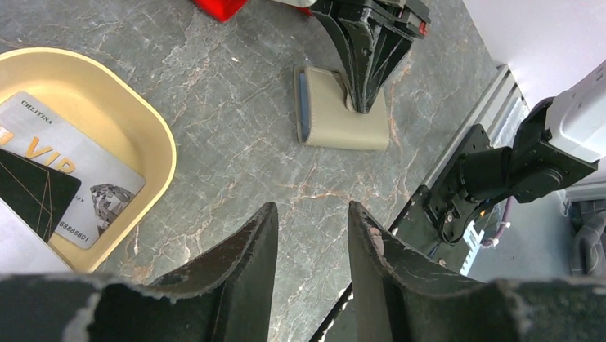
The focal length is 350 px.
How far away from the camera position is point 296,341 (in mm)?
288

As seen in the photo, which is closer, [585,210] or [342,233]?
[342,233]

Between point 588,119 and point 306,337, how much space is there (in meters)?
0.31

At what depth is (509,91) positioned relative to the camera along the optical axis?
623mm

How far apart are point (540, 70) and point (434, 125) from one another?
1.045ft

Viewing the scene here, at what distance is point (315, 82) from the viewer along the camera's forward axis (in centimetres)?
31.7

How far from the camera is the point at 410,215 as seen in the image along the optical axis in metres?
0.40

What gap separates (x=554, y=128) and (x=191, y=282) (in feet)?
1.25

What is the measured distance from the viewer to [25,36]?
0.22 meters

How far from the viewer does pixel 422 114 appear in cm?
44.8

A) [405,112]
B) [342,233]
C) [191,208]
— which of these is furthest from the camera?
[405,112]

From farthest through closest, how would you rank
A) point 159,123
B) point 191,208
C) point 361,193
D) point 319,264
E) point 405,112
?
point 405,112 > point 361,193 > point 319,264 > point 191,208 > point 159,123

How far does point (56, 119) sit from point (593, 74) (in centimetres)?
42.2

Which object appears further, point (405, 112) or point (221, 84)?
point (405, 112)

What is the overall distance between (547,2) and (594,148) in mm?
353

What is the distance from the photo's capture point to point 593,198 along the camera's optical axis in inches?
26.42

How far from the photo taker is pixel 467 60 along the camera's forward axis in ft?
1.80

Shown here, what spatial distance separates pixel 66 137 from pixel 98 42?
7.2 centimetres

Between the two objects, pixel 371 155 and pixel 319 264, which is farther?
pixel 371 155

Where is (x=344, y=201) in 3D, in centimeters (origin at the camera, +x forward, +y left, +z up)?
(34.5, -4.1, -2.9)

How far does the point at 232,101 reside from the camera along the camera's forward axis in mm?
293

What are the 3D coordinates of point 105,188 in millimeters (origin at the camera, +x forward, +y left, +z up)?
(224, 123, -11)

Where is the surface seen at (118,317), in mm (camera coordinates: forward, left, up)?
(36, 18, -15)
